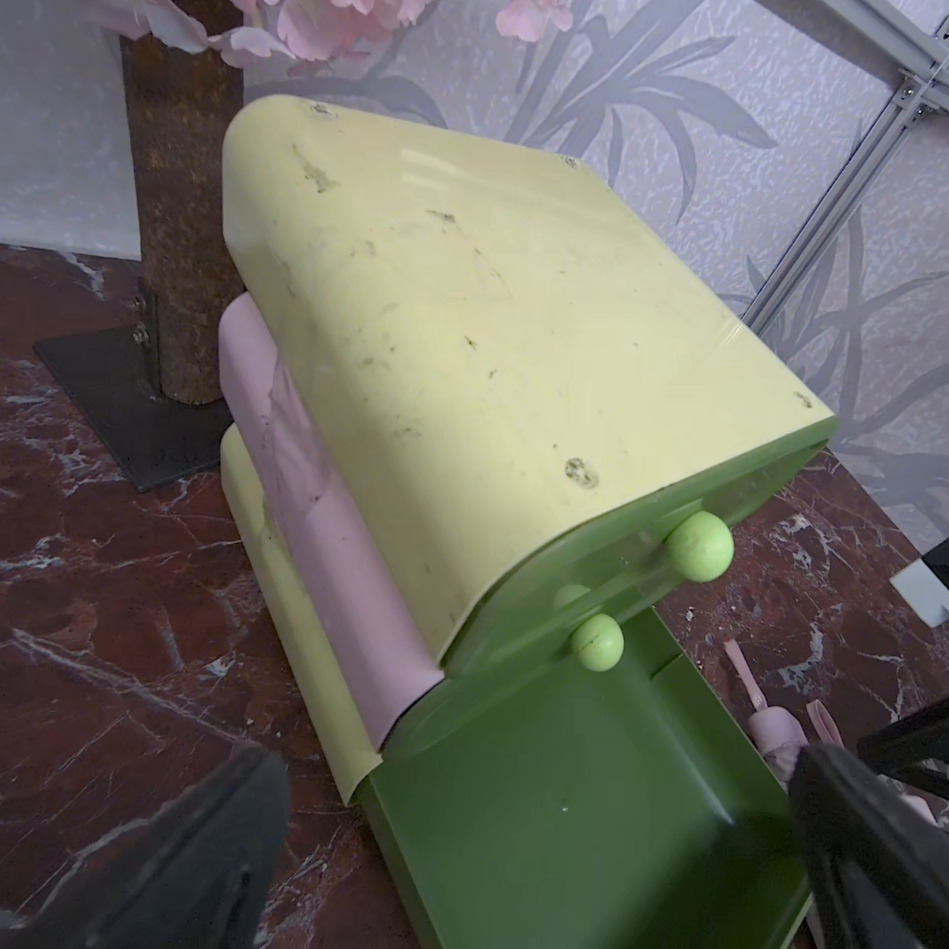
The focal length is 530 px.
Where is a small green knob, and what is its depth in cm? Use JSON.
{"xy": [701, 545], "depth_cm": 18.5}
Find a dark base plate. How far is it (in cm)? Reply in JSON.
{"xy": [157, 432], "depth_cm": 35.0}
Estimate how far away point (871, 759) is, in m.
0.289
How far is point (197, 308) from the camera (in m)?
0.327
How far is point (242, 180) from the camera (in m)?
0.185
